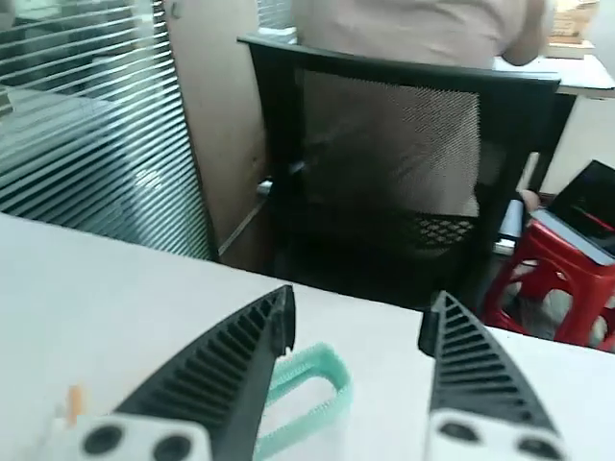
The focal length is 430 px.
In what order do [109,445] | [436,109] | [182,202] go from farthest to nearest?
[182,202] → [436,109] → [109,445]

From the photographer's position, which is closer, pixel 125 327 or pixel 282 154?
pixel 125 327

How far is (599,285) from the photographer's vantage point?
3.280 ft

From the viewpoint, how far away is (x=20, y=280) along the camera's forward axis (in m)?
0.51

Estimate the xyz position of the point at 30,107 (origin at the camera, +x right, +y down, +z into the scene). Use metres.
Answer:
(-0.491, -0.212, 0.741)

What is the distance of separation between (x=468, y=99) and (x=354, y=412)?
1.335 feet

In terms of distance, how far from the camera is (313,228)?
30.89 inches

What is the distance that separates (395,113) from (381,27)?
15.8cm

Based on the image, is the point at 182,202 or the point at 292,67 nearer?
the point at 292,67

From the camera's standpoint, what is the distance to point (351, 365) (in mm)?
425

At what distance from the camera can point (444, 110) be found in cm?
59.2

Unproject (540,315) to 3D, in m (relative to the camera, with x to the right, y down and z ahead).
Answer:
(0.722, 0.275, 1.410)

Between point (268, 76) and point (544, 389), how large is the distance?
54.0 cm

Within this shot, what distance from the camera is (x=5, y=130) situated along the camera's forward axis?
711mm

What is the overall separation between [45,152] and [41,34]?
0.654 feet

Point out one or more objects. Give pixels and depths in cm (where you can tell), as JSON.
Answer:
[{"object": "black mesh chair", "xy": [403, 162]}, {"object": "red stool", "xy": [567, 268], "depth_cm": 99.9}]

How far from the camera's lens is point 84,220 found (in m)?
0.86

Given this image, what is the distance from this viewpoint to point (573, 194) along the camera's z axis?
96.3 centimetres
